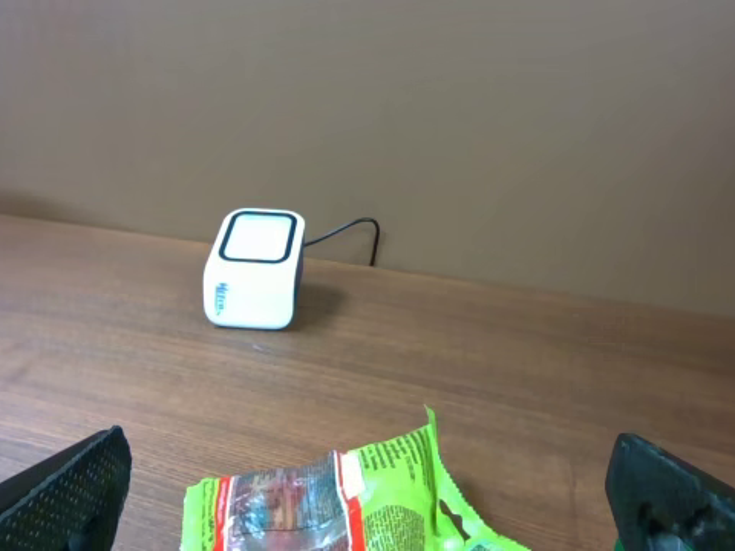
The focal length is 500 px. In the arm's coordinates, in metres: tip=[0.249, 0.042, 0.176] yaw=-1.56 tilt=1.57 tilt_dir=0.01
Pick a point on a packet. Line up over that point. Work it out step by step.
Packet: pixel (375, 499)
Going straight down, the gripper lands: below the picture
Error right in the picture ~ 0.012 m
Error up in the picture ~ 0.119 m
Picture right, in the arm's axes = (cos(yaw), sin(yaw)) = (cos(-1.56), sin(-1.56)) = (0.011, -1.000)
Picture up, in the arm's axes = (-sin(yaw), cos(yaw)) = (1.000, 0.011)
Move = error right * picture right + error up * picture up = 0.012 * (0.011, -1.000) + 0.119 * (1.000, 0.011) = (0.119, -0.011) m
Target = tip + move = (0.249, 0.042) + (0.119, -0.011) = (0.368, 0.031) m
Distance to move = sqrt(0.119**2 + (-0.011)**2) = 0.120 m
Lined up to begin with (within 0.02 m)? 0.120 >= 0.02, so no
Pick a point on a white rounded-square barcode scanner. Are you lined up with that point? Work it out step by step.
White rounded-square barcode scanner: pixel (253, 270)
Going straight down, the gripper lands: below the picture
Error right in the picture ~ -0.107 m
Error up in the picture ~ 0.368 m
Picture right, in the arm's axes = (cos(yaw), sin(yaw)) = (cos(-1.56), sin(-1.56)) = (0.011, -1.000)
Picture up, in the arm's axes = (-sin(yaw), cos(yaw)) = (1.000, 0.011)
Move = error right * picture right + error up * picture up = -0.107 * (0.011, -1.000) + 0.368 * (1.000, 0.011) = (0.367, 0.111) m
Target = tip + move = (0.249, 0.042) + (0.367, 0.111) = (0.616, 0.153) m
Distance to move = sqrt(0.367**2 + 0.111**2) = 0.383 m
Lined up (within 0.02 m)? 0.383 >= 0.02, so no
